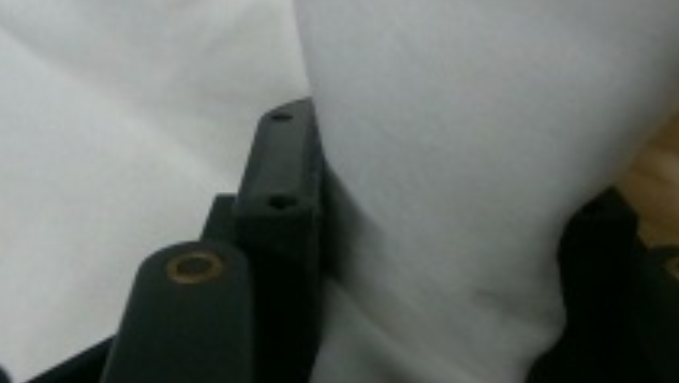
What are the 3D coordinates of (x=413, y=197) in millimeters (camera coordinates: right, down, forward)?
(8, 1, 79)

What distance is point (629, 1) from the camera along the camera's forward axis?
0.063 m

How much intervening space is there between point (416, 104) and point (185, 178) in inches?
2.12

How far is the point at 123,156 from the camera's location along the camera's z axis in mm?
124

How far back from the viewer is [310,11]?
88 mm

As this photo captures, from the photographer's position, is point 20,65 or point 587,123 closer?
point 587,123

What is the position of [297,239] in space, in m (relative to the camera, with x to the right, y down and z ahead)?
(-0.004, 0.005, 0.075)

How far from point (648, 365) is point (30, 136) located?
115 mm

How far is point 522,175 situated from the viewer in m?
0.071

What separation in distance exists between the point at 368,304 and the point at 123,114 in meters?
0.068

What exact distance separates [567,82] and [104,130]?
9.0 cm

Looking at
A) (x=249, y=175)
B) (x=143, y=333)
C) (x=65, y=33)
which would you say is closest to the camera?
(x=143, y=333)

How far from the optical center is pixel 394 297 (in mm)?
82

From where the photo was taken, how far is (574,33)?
0.066m

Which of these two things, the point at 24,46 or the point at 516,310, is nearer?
the point at 516,310

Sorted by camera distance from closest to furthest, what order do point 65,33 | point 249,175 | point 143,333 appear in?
1. point 143,333
2. point 249,175
3. point 65,33

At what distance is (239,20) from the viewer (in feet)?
0.369

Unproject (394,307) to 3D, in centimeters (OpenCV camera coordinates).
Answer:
(0.6, 1.3, 8.3)

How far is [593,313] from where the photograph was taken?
0.257 feet

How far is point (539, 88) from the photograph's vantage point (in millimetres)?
69

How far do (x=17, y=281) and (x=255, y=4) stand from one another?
6.1 centimetres

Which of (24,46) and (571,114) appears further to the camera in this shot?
(24,46)
